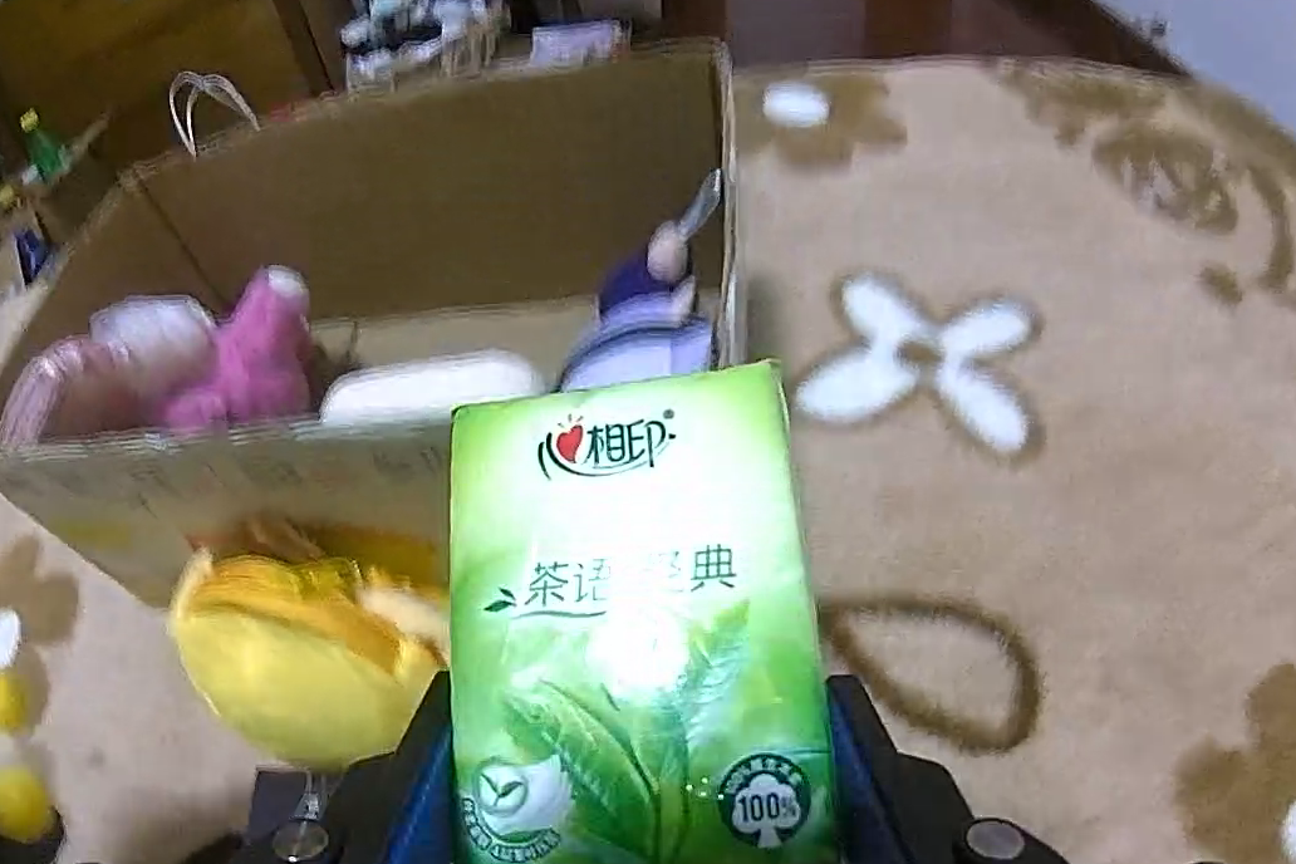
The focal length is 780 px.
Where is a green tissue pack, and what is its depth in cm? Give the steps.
Pixel: (633, 626)
Edge pixels: (451, 636), (814, 616)
Apparent span = sqrt((814 - 451)^2 + (636 - 616)^2) = 364 px
Physical span: about 4.9 cm
Depth = focal length * physical span / apparent span = 780 * 4.9 / 364 = 10.5 cm
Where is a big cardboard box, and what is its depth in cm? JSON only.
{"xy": [445, 217], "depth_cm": 27.1}
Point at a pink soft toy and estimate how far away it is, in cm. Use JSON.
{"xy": [256, 377], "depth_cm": 25.2}
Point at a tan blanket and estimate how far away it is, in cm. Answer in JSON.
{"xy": [1184, 529], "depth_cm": 21.3}
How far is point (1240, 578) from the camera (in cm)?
20.2
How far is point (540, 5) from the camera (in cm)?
127.9
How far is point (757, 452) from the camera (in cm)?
10.7
